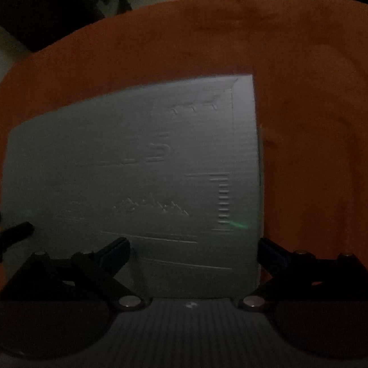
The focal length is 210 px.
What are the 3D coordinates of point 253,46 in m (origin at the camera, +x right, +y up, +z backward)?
(0.116, 0.241, -0.292)

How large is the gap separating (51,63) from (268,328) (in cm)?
87.0

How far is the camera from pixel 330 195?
0.692 ft

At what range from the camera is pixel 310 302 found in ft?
0.164

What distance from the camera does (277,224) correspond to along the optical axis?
22.8cm

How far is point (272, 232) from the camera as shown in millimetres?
227

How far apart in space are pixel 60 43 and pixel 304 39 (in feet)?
2.729

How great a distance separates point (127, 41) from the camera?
40.9 centimetres

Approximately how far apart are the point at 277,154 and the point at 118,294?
244mm

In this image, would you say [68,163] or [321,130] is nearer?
[68,163]

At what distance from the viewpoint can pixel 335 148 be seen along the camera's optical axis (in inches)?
8.60

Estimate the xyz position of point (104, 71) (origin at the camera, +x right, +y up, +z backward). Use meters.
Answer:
(-0.184, 0.257, -0.405)

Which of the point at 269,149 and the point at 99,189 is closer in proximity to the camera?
the point at 99,189

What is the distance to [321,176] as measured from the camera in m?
0.220

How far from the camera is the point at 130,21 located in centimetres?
43.8

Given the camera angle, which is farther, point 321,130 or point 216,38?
point 216,38

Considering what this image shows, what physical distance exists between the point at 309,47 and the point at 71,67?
59.7 cm

